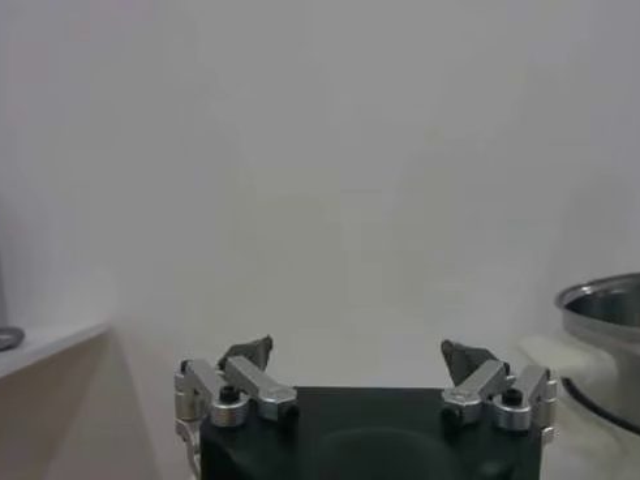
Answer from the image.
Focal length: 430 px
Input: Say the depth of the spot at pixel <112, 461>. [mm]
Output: 718 mm
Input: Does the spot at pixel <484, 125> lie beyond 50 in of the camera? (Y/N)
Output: N
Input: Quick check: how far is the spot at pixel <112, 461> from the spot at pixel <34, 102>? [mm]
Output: 593 mm
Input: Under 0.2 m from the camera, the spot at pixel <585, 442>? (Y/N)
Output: N
